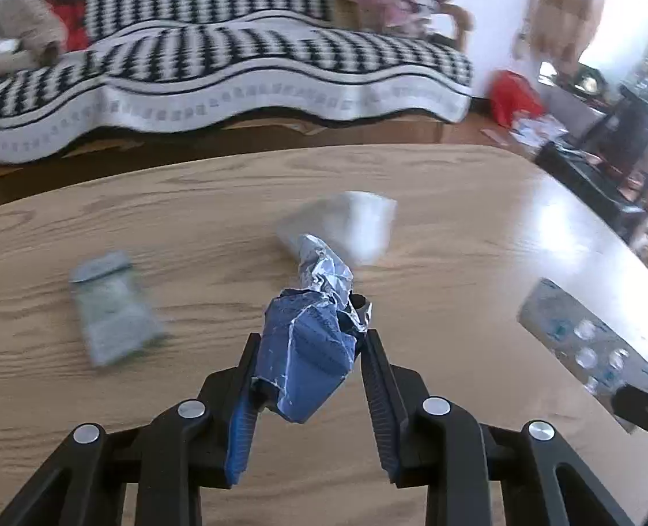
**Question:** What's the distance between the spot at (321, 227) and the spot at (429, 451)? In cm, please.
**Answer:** 20.5 centimetres

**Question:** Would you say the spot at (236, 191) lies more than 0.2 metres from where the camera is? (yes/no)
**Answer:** Yes

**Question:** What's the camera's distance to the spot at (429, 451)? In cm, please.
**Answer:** 6.5 centimetres

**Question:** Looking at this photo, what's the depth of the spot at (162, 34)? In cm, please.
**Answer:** 84.0 centimetres

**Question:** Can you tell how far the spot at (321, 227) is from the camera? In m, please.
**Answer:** 0.258 metres

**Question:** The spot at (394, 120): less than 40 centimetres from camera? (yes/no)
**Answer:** No

